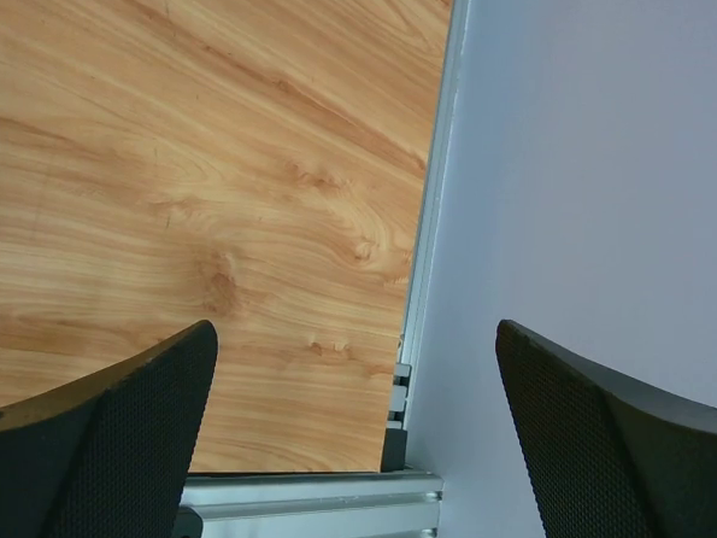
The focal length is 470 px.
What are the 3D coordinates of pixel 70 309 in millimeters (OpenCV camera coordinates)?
(-150, 21, 241)

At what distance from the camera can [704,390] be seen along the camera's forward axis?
283 mm

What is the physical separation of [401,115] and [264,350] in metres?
0.224

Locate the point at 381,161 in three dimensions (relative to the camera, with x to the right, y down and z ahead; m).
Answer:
(0.019, -0.087, 0.377)

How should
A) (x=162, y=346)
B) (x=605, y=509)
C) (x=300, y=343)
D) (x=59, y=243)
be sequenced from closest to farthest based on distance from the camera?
1. (x=605, y=509)
2. (x=162, y=346)
3. (x=59, y=243)
4. (x=300, y=343)

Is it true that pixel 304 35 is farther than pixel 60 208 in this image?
Yes

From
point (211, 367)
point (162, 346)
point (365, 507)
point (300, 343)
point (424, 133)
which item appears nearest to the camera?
point (162, 346)

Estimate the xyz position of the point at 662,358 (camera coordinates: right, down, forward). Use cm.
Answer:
(20.0, 5.9, 30.4)

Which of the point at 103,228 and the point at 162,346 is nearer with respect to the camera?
the point at 162,346

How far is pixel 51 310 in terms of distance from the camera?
236 mm

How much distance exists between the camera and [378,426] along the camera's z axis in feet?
1.203

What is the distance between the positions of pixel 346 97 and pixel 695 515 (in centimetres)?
34.2

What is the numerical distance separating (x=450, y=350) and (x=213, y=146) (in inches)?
10.63

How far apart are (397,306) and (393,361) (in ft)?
0.143

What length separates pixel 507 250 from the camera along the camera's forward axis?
0.412 metres

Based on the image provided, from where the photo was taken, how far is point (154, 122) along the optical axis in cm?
26.9

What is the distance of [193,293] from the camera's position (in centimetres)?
28.2

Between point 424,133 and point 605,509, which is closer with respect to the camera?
point 605,509

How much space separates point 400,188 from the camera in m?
0.388

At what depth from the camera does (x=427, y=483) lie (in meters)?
0.395

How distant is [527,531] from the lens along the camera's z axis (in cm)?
34.7

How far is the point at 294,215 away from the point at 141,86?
0.121 metres

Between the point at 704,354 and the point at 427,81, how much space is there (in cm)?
29.7
